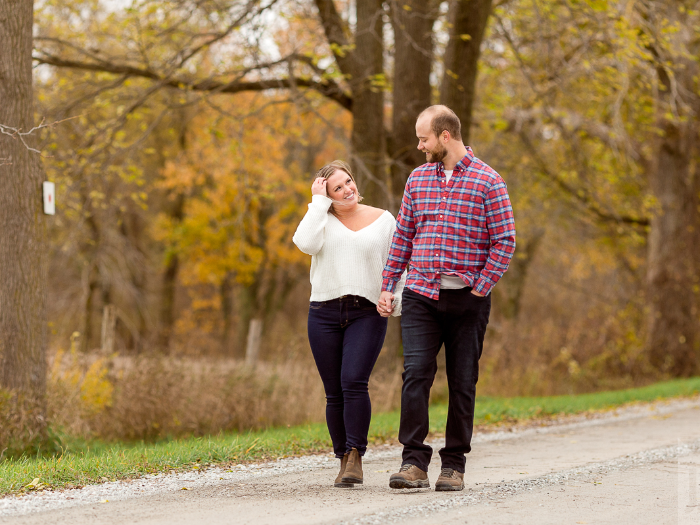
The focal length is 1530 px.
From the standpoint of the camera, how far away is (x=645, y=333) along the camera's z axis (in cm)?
3116

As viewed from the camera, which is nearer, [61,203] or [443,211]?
[443,211]

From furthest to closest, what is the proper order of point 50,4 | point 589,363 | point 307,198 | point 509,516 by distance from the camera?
point 307,198 > point 589,363 > point 50,4 > point 509,516

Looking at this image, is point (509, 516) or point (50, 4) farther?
point (50, 4)

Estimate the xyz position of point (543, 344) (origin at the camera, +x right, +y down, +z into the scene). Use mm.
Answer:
(3651, 1547, 28839)

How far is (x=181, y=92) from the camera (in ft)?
73.5

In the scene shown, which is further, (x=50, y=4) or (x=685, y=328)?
(x=685, y=328)

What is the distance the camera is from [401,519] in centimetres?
782

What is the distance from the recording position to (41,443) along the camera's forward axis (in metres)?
14.4

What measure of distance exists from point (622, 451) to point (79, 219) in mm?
11489

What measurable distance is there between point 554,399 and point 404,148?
435 cm

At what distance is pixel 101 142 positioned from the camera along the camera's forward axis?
23304 millimetres

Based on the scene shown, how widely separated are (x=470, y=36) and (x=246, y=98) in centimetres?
2594

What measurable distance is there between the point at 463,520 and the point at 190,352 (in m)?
13.7

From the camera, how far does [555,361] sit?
28.5m

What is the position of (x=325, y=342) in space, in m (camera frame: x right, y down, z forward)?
(-0.15, 0.49, 9.47)

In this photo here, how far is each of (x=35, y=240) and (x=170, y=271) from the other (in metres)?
38.1

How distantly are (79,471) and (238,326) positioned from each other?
43.2m

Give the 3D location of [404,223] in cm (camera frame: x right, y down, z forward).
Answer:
(33, -24, 936)

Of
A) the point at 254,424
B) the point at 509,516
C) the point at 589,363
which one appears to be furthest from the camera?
the point at 589,363

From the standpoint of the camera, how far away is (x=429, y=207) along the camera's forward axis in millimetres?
9099

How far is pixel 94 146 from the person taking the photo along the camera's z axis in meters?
23.2

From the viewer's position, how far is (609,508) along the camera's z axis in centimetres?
852
